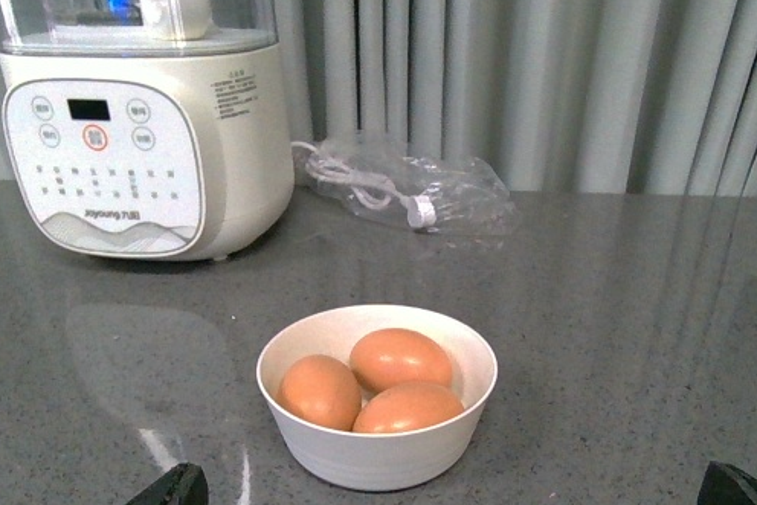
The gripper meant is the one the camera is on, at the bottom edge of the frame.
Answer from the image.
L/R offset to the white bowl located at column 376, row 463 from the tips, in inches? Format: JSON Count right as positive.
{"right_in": -0.6}
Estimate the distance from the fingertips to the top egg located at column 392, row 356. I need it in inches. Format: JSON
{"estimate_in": 8.9}
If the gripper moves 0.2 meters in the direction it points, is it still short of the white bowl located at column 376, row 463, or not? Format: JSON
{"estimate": false}
